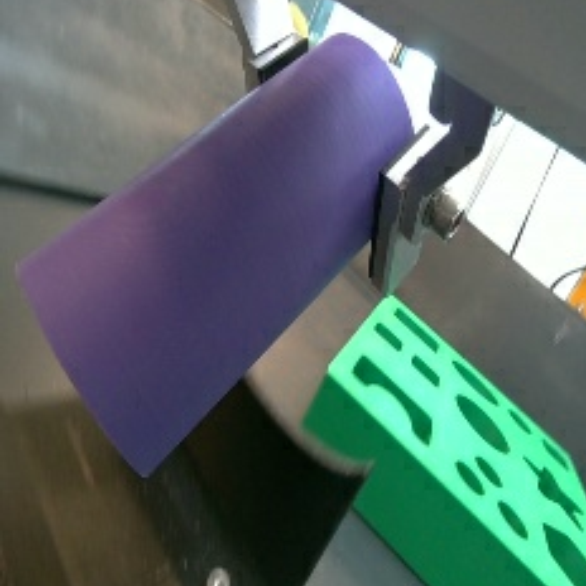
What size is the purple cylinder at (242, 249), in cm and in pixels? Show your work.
True size ≈ 10.5 cm
Opposite edges: (71, 377), (410, 126)
Size in pixels = √((410 - 71)² + (377 - 126)²) = 422 px
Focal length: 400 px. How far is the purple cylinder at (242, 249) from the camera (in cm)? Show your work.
Distance from the camera = focal length · true size / size in pixels = 400 · 10.5 / 422 = 10.0 cm
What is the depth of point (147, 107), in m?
0.385
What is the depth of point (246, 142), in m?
0.105
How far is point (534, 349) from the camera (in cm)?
50.1
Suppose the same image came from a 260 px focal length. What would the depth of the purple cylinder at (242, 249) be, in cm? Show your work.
Distance from the camera = focal length · true size / size in pixels = 260 · 10.5 / 422 = 6.5 cm
